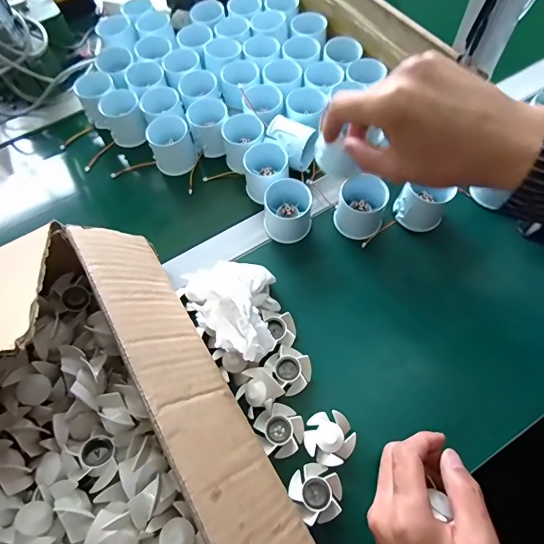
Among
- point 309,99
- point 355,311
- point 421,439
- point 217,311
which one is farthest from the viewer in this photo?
point 309,99

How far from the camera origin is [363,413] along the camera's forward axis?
1.223ft

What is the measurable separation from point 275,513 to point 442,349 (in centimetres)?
25.8

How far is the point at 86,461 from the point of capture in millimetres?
292

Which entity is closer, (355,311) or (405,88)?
(405,88)

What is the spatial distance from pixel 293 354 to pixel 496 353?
234 millimetres

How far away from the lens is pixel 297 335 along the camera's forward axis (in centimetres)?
39.7

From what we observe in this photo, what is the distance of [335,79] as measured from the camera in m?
0.52

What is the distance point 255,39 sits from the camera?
21.87 inches

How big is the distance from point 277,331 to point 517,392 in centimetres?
26.6

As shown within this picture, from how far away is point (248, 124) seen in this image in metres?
0.49

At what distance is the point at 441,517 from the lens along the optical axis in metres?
0.28

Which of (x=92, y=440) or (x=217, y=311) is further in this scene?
(x=217, y=311)

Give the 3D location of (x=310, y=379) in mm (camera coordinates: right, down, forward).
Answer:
(38, 105, 379)

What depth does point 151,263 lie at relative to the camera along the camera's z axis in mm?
368

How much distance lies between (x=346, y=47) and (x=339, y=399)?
18.51 inches

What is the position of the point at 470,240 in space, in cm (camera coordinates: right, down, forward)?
(23.5, -3.8, 45.9)

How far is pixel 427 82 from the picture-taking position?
0.25 m

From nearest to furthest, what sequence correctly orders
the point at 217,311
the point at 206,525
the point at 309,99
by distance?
the point at 206,525 → the point at 217,311 → the point at 309,99

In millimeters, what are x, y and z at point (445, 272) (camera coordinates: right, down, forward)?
(202, 0, 454)

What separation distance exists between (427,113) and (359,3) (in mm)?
353

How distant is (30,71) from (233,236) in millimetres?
365

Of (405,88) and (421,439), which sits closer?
(405,88)
